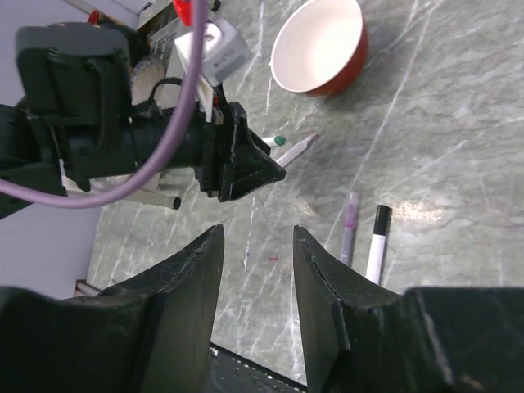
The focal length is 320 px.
Input: Check whether the red cap seen at (182, 14) lies right of the TCP. Return a boolean.
Output: false
Input: How much does the wrist need to advance for the fingertips to be even with the red cap seen at (182, 14) (cm)? Leave out the unit.
Output: 18.1
